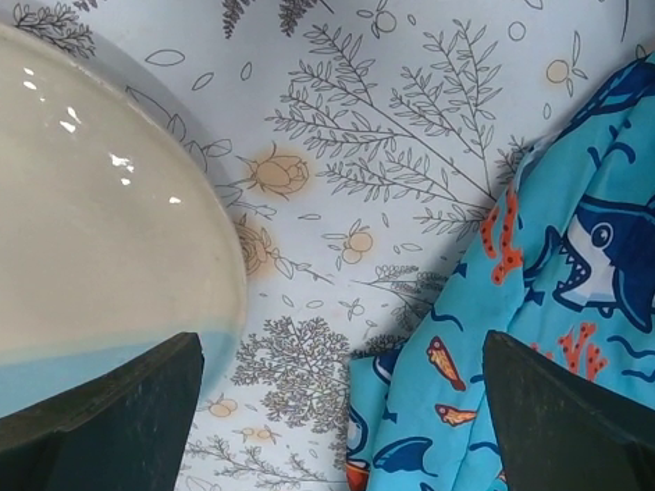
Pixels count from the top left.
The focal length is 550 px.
Prompt: Please say distance from gripper finger tip until the cream plate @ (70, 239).
Response: About 0.125 m from the cream plate.

